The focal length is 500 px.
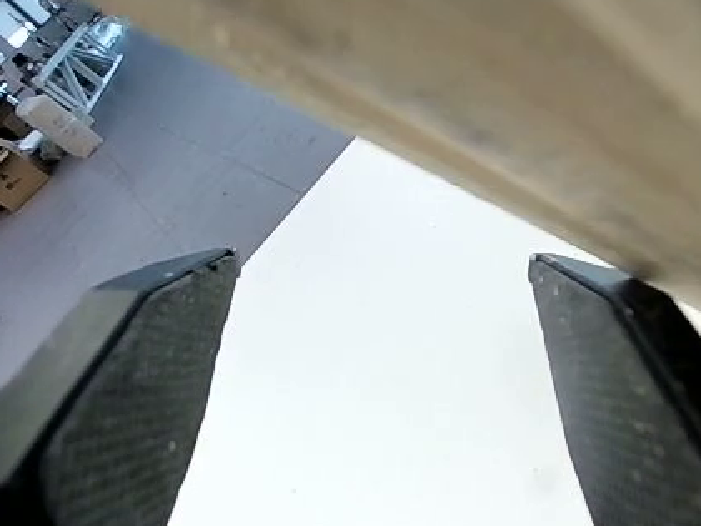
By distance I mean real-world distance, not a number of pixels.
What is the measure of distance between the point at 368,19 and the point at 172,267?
0.187 feet

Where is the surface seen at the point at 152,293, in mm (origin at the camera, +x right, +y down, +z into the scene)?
(-28, 4, 74)

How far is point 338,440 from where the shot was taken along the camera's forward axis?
0.269 meters

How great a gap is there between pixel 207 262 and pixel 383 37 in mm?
59

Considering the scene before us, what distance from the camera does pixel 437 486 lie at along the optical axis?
222 millimetres

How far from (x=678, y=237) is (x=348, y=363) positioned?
0.246 metres

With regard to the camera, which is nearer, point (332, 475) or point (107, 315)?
point (107, 315)

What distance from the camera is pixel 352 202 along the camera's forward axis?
0.390m

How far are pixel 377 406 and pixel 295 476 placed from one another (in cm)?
5.6

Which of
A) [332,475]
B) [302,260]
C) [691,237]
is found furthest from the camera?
[302,260]

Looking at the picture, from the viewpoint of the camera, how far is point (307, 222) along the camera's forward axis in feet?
1.351

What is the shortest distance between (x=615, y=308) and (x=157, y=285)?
0.065 meters

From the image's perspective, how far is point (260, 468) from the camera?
29.1 cm

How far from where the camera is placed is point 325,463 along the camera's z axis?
266 millimetres

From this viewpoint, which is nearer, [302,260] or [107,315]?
[107,315]

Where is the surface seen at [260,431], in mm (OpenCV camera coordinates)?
(-52, 99, 308)

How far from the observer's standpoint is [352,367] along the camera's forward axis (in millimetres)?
293

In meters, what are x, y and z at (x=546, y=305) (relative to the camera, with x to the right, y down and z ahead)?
(0.036, 0.008, 0.090)

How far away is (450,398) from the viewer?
242mm

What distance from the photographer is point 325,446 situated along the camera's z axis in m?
0.272

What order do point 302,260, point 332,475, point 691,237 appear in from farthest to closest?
point 302,260, point 332,475, point 691,237

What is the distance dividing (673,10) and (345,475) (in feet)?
0.833

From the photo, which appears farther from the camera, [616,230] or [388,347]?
[388,347]
